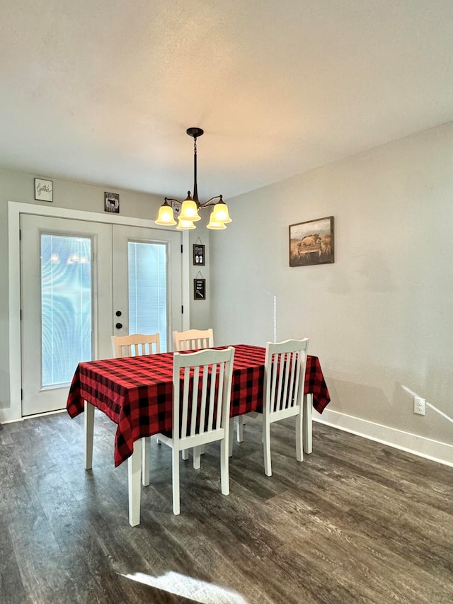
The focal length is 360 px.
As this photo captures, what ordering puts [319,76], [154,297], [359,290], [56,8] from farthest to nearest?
[154,297] → [359,290] → [319,76] → [56,8]

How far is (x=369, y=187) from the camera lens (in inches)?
121

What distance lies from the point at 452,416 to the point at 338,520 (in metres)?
1.28

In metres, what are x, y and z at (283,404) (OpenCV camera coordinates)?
(0.40, 0.71, 2.49)

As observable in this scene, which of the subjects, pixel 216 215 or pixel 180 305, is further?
pixel 180 305

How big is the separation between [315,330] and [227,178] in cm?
184

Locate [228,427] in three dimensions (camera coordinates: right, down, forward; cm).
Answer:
(2, 84, 240)

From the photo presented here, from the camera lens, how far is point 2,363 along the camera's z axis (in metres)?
3.48

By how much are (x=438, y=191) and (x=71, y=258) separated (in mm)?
3484

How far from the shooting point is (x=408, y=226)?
9.23 ft

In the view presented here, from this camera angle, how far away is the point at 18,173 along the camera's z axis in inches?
140

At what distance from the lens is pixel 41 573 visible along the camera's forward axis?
1570mm

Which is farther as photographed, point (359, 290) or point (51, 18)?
point (359, 290)

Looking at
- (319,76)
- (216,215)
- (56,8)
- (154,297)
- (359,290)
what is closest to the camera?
(56,8)

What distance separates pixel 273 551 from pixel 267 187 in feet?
11.3

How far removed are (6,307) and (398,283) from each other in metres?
3.59

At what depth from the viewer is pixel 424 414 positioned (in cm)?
275

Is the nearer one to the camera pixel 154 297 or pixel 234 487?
pixel 234 487

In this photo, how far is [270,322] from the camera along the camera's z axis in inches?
160

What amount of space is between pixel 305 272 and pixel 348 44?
84.6 inches

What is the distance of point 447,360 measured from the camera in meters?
2.62

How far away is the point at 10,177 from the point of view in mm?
3508

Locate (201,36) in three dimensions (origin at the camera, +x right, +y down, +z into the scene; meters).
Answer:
(-0.12, -1.25, 1.69)
